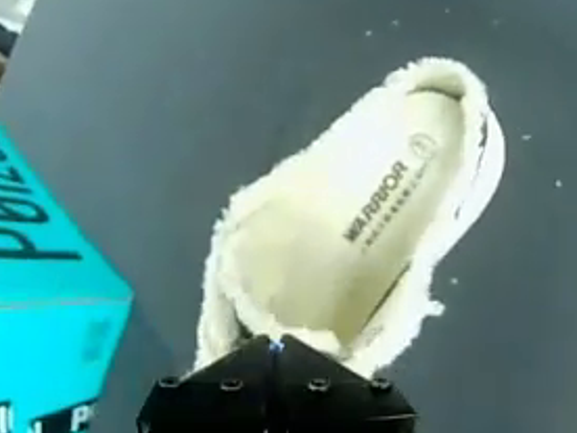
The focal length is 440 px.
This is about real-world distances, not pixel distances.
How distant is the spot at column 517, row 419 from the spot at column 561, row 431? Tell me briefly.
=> Close to 0.029 meters.
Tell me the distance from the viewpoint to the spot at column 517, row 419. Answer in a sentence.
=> Its depth is about 0.207 meters.
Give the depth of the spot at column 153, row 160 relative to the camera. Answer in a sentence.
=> The depth is 0.352 meters.
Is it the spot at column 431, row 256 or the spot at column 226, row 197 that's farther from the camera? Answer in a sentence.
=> The spot at column 226, row 197 is deeper.
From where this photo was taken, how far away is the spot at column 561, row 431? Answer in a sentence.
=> The camera is 0.193 meters from the spot at column 561, row 431.
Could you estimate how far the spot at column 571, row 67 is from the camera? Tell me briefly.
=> 0.203 meters from the camera.
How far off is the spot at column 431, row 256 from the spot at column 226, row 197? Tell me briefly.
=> 0.176 meters or so.
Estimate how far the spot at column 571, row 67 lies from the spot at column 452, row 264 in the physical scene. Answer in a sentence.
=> That's roughly 0.133 meters.
